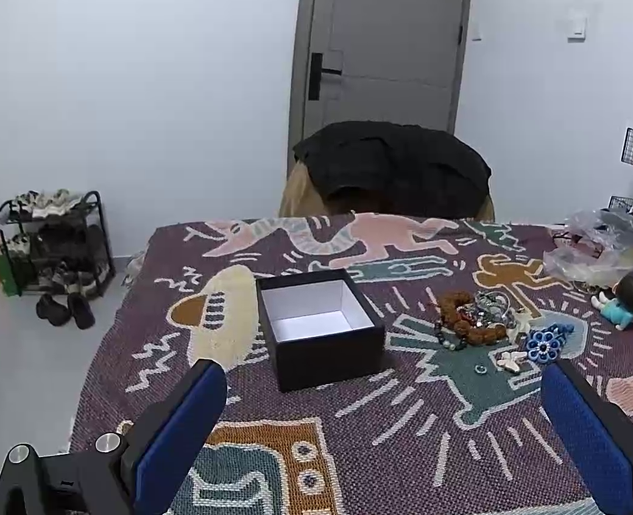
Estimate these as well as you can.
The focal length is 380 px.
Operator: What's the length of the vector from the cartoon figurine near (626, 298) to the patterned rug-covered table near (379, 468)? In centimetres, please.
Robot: about 40.2 centimetres
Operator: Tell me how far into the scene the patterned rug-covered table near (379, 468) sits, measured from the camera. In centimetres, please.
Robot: about 25.8 centimetres
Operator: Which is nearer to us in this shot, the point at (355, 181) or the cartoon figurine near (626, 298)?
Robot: the cartoon figurine near (626, 298)
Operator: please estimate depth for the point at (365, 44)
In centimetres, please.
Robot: about 160.4 centimetres
